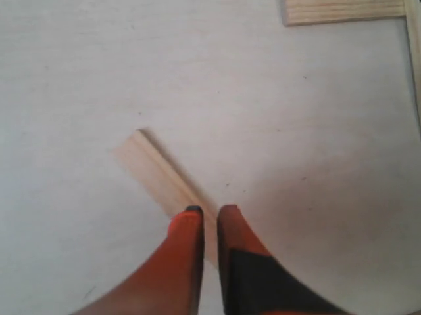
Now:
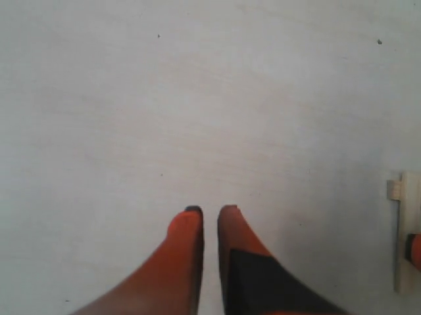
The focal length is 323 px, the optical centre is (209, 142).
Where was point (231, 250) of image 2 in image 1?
on the gripper
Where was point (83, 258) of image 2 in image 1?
out of view
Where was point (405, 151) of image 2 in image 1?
out of view
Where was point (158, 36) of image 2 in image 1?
out of view
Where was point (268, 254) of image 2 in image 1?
on the gripper
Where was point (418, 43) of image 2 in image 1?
out of view
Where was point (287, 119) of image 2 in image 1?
out of view
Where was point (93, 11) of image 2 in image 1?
out of view
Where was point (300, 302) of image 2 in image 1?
on the gripper
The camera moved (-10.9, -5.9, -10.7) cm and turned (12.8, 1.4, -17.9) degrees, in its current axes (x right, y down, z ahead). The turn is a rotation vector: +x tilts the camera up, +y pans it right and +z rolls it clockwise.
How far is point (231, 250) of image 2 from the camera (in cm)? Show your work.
Same point in image 1: it moves with the camera, so can't triangulate
Estimated depth: about 8.7 cm
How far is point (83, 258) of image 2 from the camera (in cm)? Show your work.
Same point in image 1: out of view, so can't triangulate
Estimated depth: about 22.2 cm
